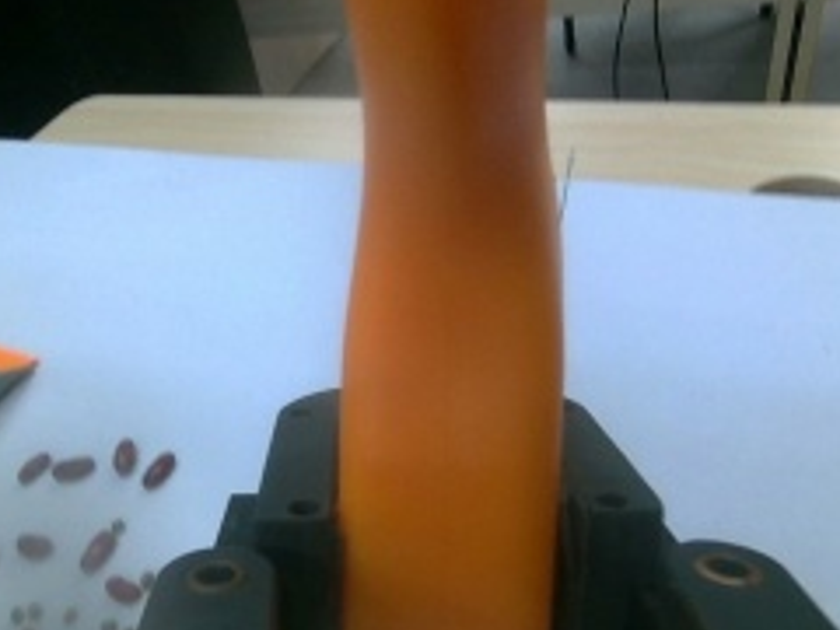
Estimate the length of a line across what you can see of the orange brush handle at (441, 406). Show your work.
True size ~ 2.2 cm
Opposite edges: (344, 406), (558, 406)
Size in the image = 558 - 344 = 214 px
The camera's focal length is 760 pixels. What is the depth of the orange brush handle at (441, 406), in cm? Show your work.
Depth = focal length * true size / size in the image = 760 * 2.2 / 214 = 7.8 cm
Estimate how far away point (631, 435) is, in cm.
25.2
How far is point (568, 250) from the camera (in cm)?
31.9
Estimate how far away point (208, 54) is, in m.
1.259
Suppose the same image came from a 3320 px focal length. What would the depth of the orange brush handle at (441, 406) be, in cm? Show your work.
Depth = focal length * true size / size in the image = 3320 * 2.2 / 214 = 34.1 cm
